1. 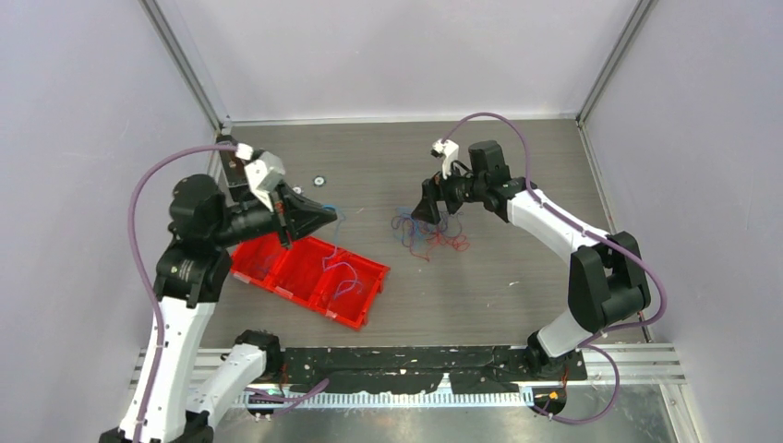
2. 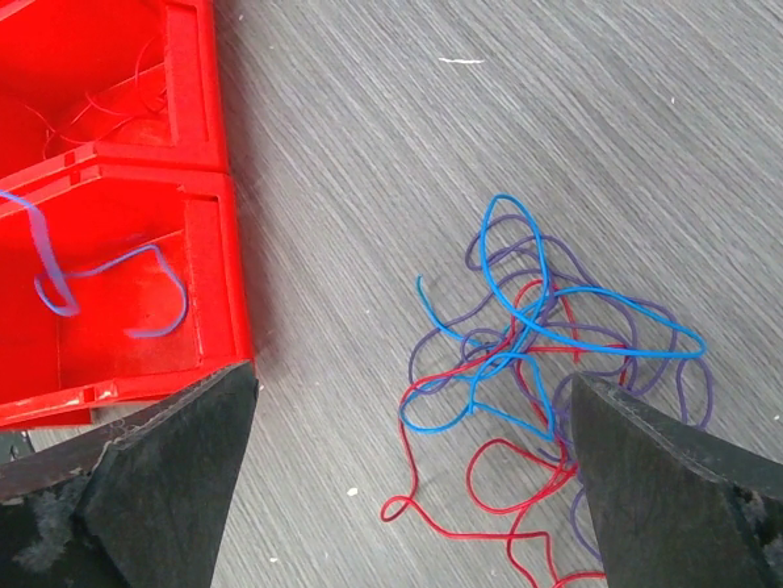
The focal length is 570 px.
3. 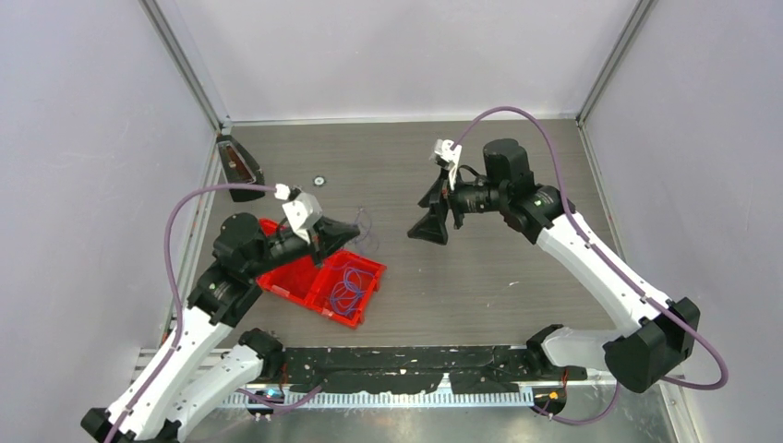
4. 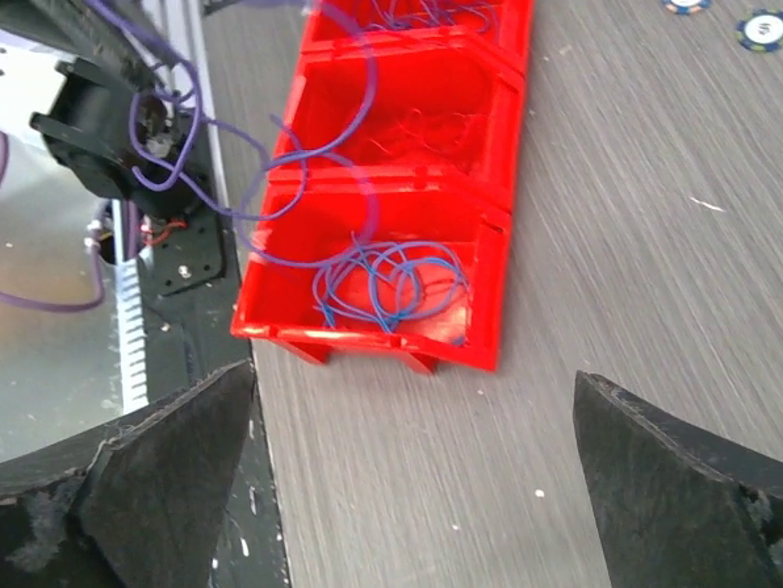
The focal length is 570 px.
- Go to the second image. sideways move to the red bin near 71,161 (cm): 17.8 to the left
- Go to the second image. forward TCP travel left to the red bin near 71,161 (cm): 16.4
